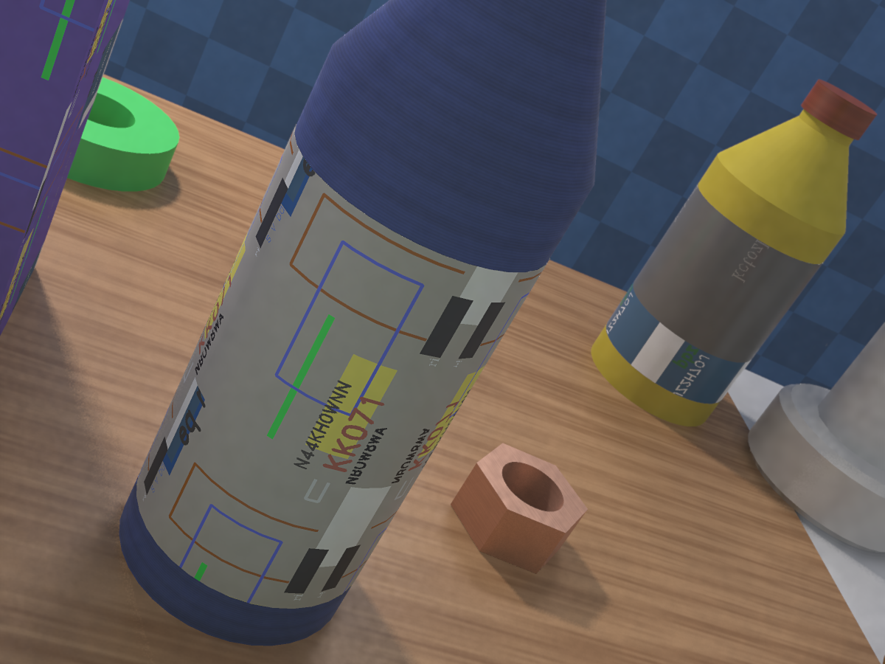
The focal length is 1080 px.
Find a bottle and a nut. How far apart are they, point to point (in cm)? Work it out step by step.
Bottle: at (734, 261), depth ~ 48.7 cm
Nut: at (512, 518), depth ~ 36.2 cm
Offset in the image plane ~ 14.3 cm
Depth offset = 48.7 - 36.2 = 12.5 cm
Straight-line distance = sqrt(offset in the image plane**2 + depth offset**2) = sqrt(14.3**2 + 12.5**2) = 19.0 cm
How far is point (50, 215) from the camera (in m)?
0.357
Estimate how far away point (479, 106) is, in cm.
22.1
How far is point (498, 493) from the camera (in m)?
0.365
